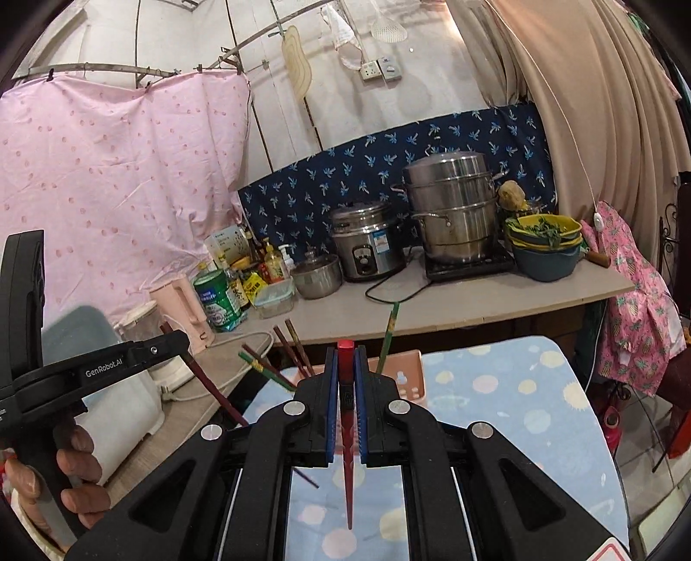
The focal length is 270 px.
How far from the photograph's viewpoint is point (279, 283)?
1019 millimetres

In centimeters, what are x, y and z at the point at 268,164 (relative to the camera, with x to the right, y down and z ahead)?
(-40.7, -64.7, 123.0)

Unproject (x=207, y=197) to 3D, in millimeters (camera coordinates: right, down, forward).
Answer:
(-622, -413, 1024)

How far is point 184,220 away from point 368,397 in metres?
1.137

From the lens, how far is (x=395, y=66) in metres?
0.867

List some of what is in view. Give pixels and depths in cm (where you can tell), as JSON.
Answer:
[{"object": "dotted tablecloth", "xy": [518, 401], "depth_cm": 35.1}, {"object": "pink basket", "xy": [408, 370], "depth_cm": 36.8}, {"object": "bright red chopstick", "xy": [345, 414]}]

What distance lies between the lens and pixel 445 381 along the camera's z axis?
0.464 m

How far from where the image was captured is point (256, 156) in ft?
4.009

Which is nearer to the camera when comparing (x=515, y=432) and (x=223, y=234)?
(x=515, y=432)

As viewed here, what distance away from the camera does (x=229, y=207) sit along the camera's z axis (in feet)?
3.827

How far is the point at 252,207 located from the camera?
1.255m

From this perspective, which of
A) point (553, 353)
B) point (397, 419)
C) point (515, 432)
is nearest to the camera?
point (397, 419)

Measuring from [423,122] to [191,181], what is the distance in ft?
3.254

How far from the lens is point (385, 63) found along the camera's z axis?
86.5 cm

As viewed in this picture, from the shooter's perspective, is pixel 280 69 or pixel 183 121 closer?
pixel 183 121

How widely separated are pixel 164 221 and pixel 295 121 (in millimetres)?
775

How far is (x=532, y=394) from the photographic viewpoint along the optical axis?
349mm

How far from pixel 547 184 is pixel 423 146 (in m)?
0.526
